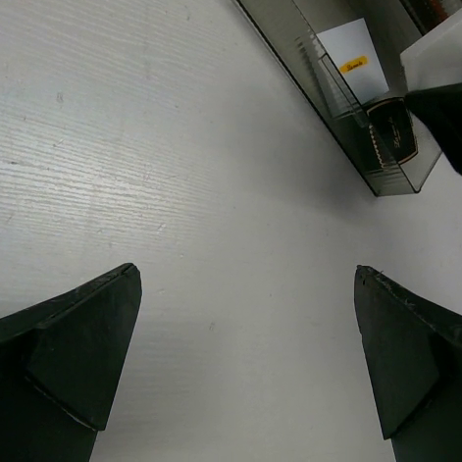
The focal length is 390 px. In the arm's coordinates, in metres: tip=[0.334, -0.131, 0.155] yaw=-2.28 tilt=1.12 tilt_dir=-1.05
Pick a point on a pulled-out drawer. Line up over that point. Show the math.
Pulled-out drawer: at (337, 127)
Where the gripper would land: (138, 275)
Offset right in the image ≈ 0.172 m
Offset up in the image ≈ 0.138 m
Image right, in the arm's axes = (cos(yaw), sin(yaw)) = (cos(-2.28), sin(-2.28)) = (-0.651, -0.759)
Image up, in the arm's axes = (-sin(yaw), cos(yaw)) = (0.759, -0.651)
Move = offset right × image right + offset up × image up = 0.172 × (-0.651, -0.759) + 0.138 × (0.759, -0.651) = (-0.007, -0.220) m
Target = tip + move = (0.334, -0.131) + (-0.007, -0.220) = (0.327, -0.351) m
Distance to move = √((-0.007)² + (-0.220)²) = 0.220 m
Lined up before the move (within 0.02 m)? 0.220 ≥ 0.02, so no
